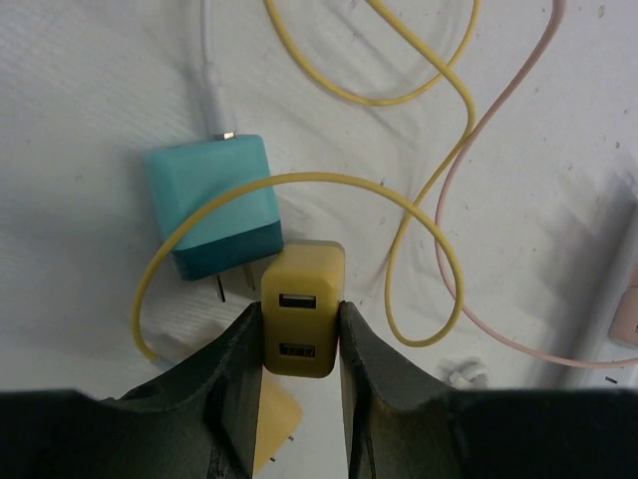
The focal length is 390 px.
The distance between the lens and the teal charger seen at 224,222 is 0.132 m.
How much farther point 332,230 is than point 215,93 from the camera: 0.043 m.
The picture puts the yellow USB plug seen at 302,324 at a depth of 0.128 m.
Seen from the camera, point 209,293 lies at a depth of 0.164 m.
Point 527,287 appears at a camera distance of 0.294 m.
